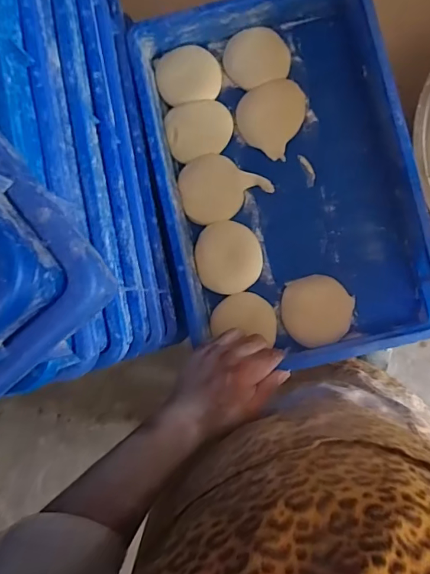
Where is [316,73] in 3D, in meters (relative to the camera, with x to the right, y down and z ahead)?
(0.142, -0.294, 0.582)

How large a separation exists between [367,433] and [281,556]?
0.16 meters

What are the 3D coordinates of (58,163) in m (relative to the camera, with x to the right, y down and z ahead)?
(-0.115, -0.095, 0.353)

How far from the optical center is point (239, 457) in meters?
0.38

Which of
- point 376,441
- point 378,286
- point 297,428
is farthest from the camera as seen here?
point 378,286

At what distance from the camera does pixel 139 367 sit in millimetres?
1450

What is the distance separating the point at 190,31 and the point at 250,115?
0.13 meters

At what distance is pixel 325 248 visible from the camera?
0.57m

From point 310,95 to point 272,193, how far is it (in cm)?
14.5

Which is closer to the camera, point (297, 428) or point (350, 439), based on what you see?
point (350, 439)

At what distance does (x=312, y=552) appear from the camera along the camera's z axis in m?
0.26

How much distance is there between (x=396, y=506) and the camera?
0.906ft

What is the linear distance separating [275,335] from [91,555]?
30.0 centimetres

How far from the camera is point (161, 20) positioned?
56.7cm

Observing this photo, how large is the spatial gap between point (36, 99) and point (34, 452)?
1.30 metres

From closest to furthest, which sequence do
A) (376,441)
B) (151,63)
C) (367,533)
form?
(367,533) < (376,441) < (151,63)

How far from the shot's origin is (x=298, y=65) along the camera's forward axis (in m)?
0.59

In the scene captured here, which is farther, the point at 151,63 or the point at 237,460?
the point at 151,63

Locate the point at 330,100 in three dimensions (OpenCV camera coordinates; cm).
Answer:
(16.1, -25.4, 57.5)

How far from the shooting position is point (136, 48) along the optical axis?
574 mm

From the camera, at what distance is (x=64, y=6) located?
42.1cm

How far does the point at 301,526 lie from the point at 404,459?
124 millimetres
